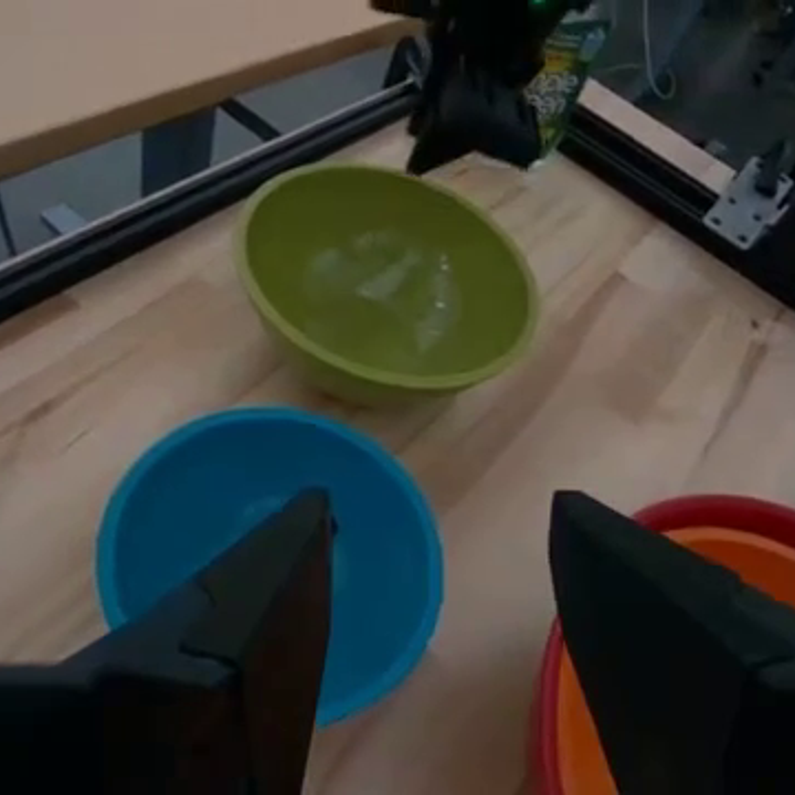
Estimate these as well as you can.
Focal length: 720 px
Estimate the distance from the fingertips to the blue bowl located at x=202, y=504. It measures 11 in.
